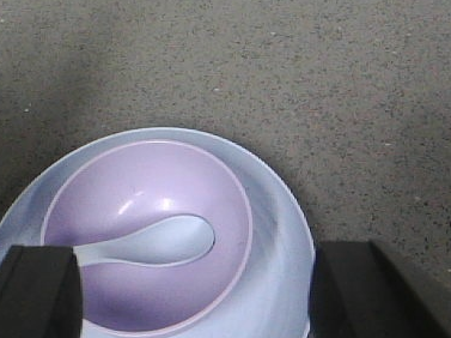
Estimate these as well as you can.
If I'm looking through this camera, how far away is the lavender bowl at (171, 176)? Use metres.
~0.419 metres
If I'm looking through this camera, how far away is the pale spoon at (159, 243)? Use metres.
~0.415 metres
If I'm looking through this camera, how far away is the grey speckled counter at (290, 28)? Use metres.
~0.540 metres
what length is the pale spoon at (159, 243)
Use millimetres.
~87 millimetres
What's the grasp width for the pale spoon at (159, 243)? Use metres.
~0.026 metres
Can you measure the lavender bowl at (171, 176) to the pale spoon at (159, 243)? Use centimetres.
~4.7 centimetres
